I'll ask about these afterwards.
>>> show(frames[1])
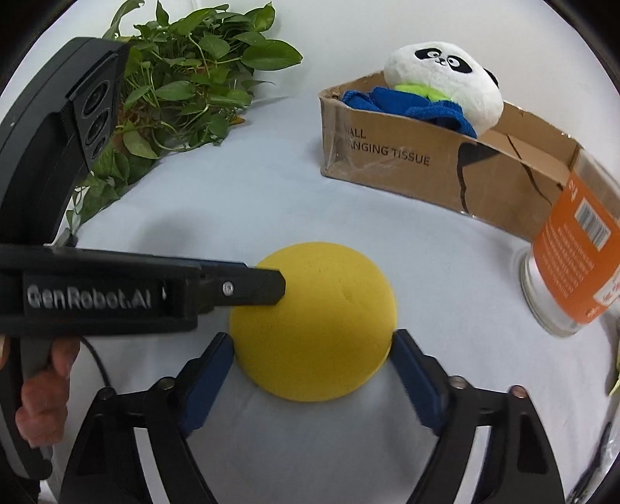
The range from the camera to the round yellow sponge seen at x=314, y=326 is 115 millimeters.
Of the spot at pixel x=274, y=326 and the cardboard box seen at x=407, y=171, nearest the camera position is the spot at pixel x=274, y=326.
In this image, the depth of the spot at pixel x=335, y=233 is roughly 182 millimeters.
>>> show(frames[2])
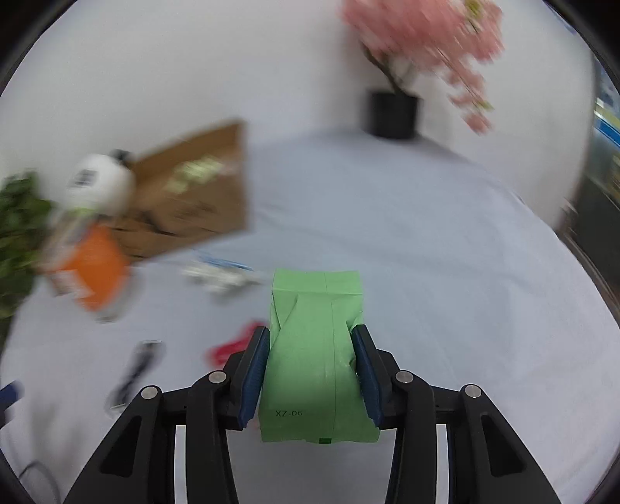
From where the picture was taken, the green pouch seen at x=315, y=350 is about 92 millimeters away.
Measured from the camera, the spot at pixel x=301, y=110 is 477 millimeters away.
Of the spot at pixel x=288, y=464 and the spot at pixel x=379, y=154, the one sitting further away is the spot at pixel x=379, y=154.
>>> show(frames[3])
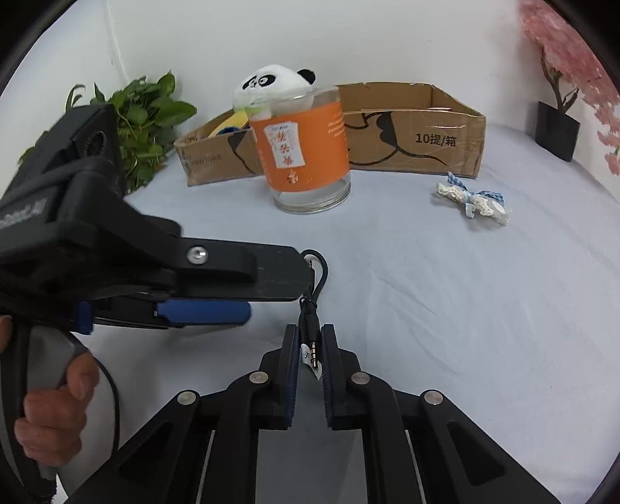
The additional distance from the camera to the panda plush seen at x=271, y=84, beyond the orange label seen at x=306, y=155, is 124 millimeters.
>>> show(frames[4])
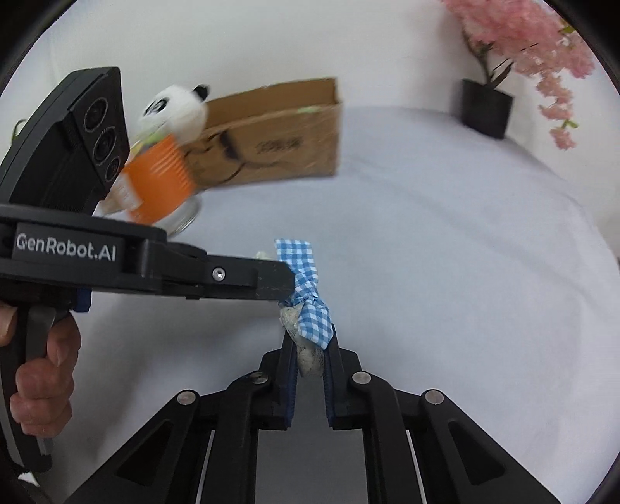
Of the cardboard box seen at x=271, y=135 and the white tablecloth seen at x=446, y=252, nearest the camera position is the white tablecloth.
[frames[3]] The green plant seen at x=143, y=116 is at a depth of 411 millimeters.
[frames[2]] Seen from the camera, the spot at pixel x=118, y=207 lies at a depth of 346 millimeters.
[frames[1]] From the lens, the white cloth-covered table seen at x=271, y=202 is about 216 millimeters away.
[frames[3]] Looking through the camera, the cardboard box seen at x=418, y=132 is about 197 millimeters away.
